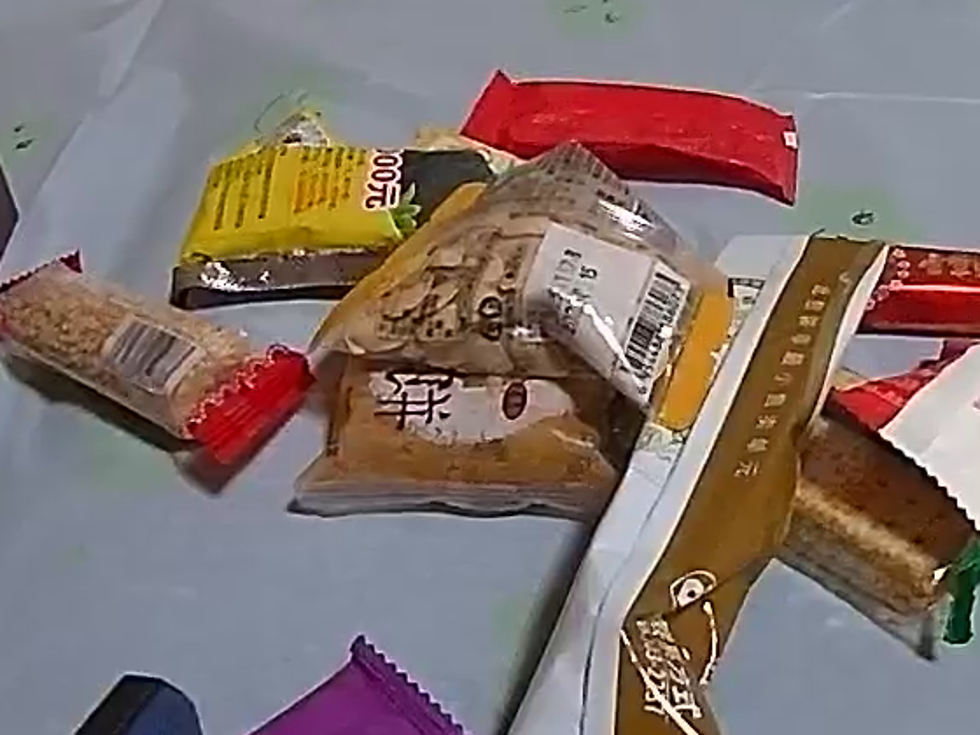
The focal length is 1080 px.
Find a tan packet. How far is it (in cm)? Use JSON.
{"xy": [450, 441], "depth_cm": 23.2}
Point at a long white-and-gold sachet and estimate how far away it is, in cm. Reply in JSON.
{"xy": [695, 546], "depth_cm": 20.6}
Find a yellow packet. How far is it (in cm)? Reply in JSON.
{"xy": [293, 205], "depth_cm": 29.7}
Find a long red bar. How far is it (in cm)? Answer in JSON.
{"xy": [634, 135], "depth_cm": 35.5}
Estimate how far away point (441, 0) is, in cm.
47.0
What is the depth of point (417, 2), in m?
0.469
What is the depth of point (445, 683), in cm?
21.0
